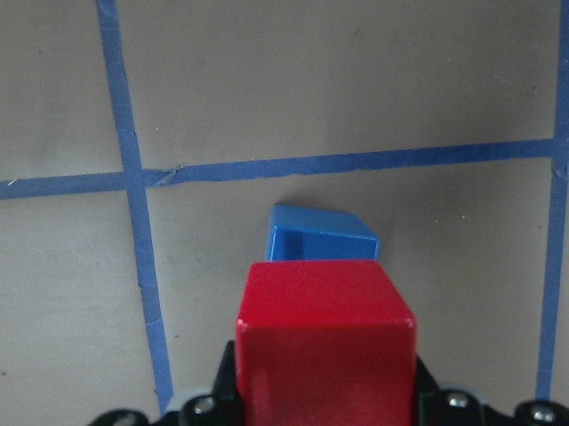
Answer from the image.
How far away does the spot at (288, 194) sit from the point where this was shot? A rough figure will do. The camera is 23 cm from the spot at (288, 194).
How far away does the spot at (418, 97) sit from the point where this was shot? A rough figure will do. The camera is 22 cm from the spot at (418, 97).
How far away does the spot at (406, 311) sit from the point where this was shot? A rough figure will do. The camera is 12 cm from the spot at (406, 311).
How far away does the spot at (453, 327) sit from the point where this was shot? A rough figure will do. The camera is 25 cm from the spot at (453, 327).
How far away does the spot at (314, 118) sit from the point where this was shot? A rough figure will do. The camera is 22 cm from the spot at (314, 118).
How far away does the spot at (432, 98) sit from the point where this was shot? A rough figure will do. The camera is 22 cm from the spot at (432, 98).
